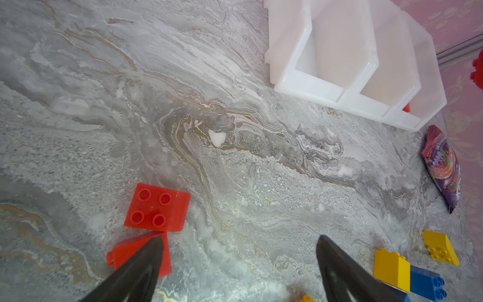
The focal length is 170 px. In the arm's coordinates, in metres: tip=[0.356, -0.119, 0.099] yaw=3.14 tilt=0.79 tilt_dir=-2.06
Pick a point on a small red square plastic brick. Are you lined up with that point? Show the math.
Small red square plastic brick: at (158, 208)
Spot straight below the gripper: (200, 220)
Error right in the image ≈ -0.040 m
Error up in the image ≈ 0.014 m
Image right, in the arm's axes = (cos(yaw), sin(yaw)) = (cos(3.14), sin(3.14)) = (-1.000, 0.002)
Image up, in the arm's axes = (-sin(yaw), cos(yaw)) = (-0.002, -1.000)
Move = error right × image right + error up × image up = -0.040 × (-1.000, 0.002) + 0.014 × (-0.002, -1.000) = (0.040, -0.014) m
Target = tip + move = (0.356, -0.119) + (0.040, -0.014) = (0.396, -0.133) m
Distance to move = √(0.040² + (-0.014)²) = 0.042 m
Lined up (within 0.02 m)? 0.042 ≥ 0.02, so no
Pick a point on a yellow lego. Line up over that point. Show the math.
Yellow lego: at (391, 265)
Spot straight below the gripper: (200, 220)
Error right in the image ≈ 0.289 m
Error up in the image ≈ -0.081 m
Image right, in the arm's axes = (cos(yaw), sin(yaw)) = (cos(3.14), sin(3.14)) = (-1.000, 0.002)
Image up, in the arm's axes = (-sin(yaw), cos(yaw)) = (-0.002, -1.000)
Move = error right × image right + error up × image up = 0.289 × (-1.000, 0.002) + (-0.081) × (-0.002, -1.000) = (-0.289, 0.082) m
Target = tip + move = (0.356, -0.119) + (-0.289, 0.082) = (0.067, -0.037) m
Distance to move = √((-0.289)² + 0.082²) = 0.300 m
Already lined up (within 0.02 m)? 0.300 ≥ 0.02, so no
